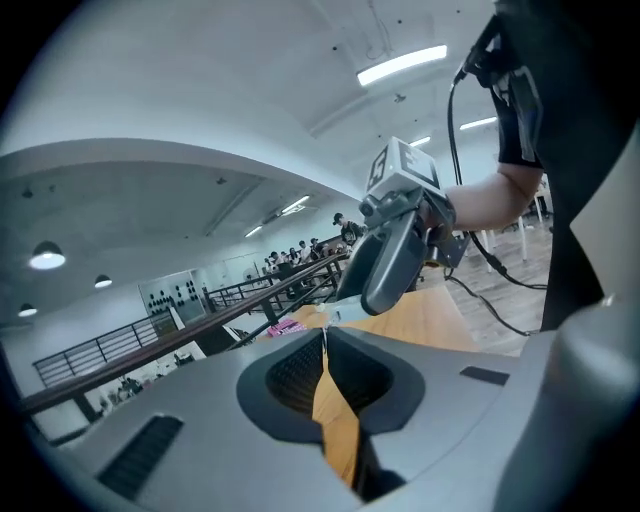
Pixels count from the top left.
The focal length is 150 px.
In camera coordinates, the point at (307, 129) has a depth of 2.6 m.
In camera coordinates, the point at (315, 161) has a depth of 2.5 m.
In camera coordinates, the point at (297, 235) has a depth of 5.8 m.
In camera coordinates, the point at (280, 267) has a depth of 2.8 m.
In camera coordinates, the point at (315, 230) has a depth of 5.8 m.
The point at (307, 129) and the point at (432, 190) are 3.6 m apart.
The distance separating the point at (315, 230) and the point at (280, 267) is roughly 3.2 m.
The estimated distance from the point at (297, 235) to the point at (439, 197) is 5.8 m.
